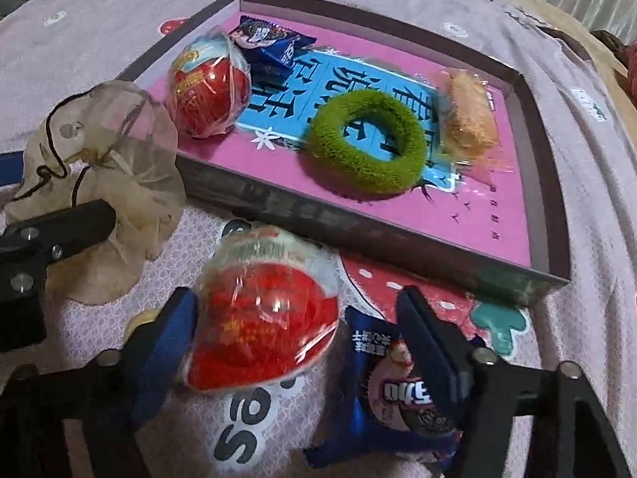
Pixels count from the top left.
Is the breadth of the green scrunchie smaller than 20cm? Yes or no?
yes
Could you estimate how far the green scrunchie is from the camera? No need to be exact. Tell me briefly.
Close to 17cm.
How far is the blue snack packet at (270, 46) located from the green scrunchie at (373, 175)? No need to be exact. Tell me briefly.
approx 13cm
